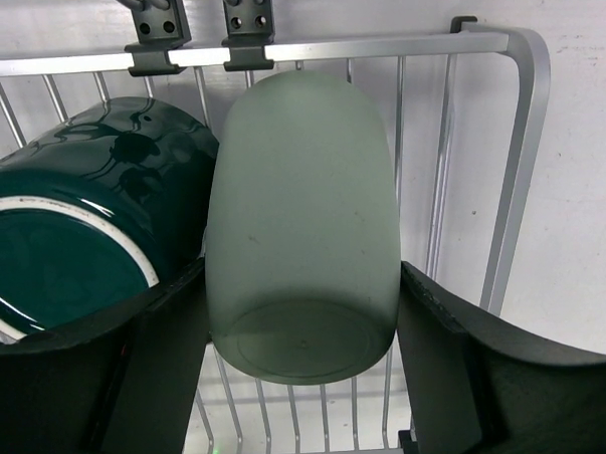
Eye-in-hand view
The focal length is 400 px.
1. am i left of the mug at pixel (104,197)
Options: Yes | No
No
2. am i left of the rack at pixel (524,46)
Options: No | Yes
Yes
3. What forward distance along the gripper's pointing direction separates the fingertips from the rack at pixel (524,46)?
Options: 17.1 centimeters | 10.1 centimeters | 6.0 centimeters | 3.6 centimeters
6.0 centimeters
